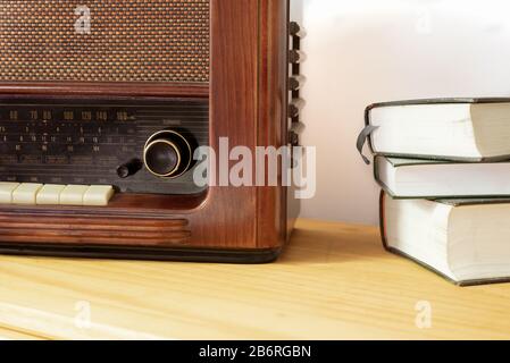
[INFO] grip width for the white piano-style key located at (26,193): 0.023 meters
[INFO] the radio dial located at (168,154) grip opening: 0.045 meters
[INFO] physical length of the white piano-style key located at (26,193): 0.033 meters
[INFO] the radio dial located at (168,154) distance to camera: 0.868 meters
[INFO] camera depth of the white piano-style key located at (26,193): 0.876 meters
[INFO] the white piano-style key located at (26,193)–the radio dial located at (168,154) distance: 0.145 meters
